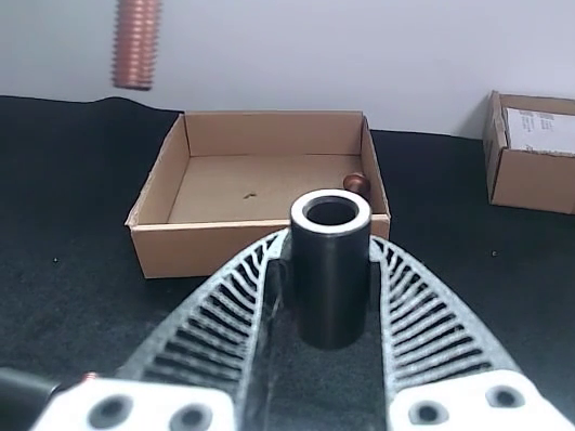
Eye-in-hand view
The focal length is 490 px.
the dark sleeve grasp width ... 2.1cm
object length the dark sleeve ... 4.2cm
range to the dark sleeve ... 11.9cm
